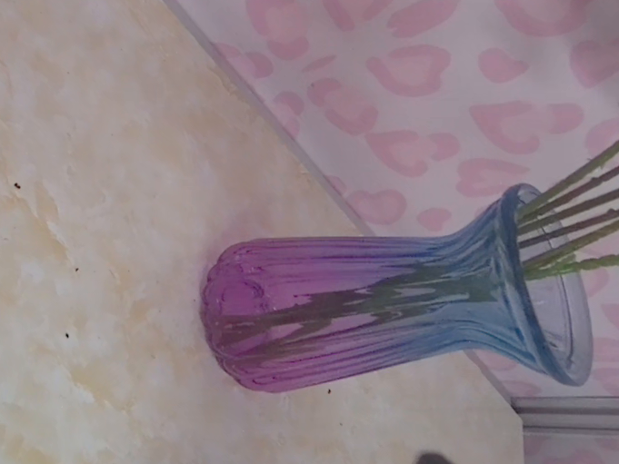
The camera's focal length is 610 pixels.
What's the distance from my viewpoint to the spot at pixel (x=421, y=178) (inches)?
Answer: 27.1 inches
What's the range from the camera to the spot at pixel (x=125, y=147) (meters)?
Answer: 0.436 meters
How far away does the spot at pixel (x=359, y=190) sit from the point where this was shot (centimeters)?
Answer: 71.7 centimeters
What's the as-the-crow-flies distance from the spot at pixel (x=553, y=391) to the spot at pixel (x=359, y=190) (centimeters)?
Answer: 41.8 centimeters
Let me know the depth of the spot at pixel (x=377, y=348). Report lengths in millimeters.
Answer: 438 millimeters
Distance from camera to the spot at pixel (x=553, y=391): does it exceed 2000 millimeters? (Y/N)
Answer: N
